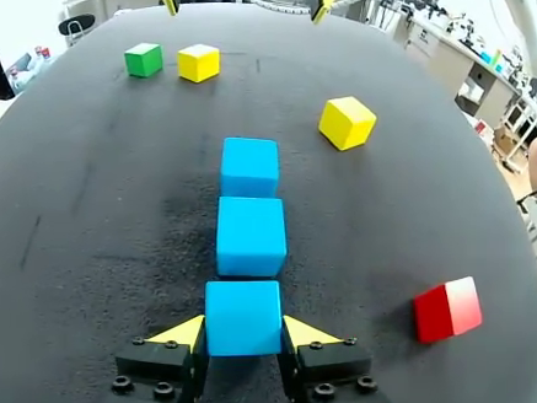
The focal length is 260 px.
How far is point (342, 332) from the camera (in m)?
0.122
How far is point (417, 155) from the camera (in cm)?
20.0
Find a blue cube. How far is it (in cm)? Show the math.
Pixel: (243, 320)
Opposite edges: (205, 318), (282, 318)
Span in the image = 282 - 205 = 77 px
True span ~ 3.0 cm
Depth = focal length * true span / span in the image = 260 * 3.0 / 77 = 10.1 cm
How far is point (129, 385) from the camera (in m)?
0.060
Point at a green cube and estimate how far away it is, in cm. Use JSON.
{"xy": [145, 57], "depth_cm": 21.8}
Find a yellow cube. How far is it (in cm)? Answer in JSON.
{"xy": [347, 123], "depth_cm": 17.0}
